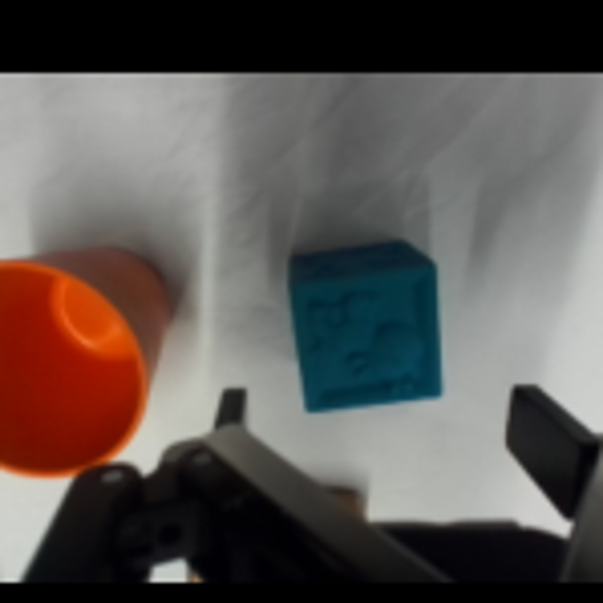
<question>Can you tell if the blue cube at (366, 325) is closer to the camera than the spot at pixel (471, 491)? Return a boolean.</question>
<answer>True</answer>
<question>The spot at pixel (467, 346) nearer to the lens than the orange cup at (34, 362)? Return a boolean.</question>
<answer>False</answer>
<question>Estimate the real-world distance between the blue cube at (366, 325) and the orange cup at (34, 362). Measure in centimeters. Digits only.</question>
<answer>14.4</answer>
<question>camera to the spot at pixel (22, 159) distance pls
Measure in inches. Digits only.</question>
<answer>8.6</answer>
